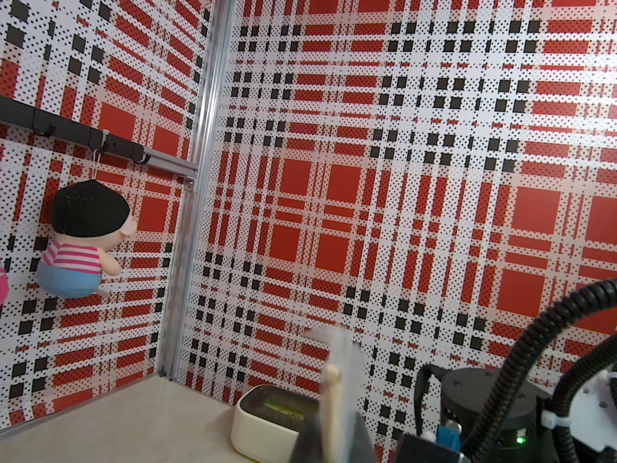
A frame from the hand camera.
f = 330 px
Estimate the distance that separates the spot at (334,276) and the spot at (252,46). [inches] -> 21.2
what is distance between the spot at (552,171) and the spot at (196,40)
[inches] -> 30.3
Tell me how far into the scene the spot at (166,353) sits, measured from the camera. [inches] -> 32.0
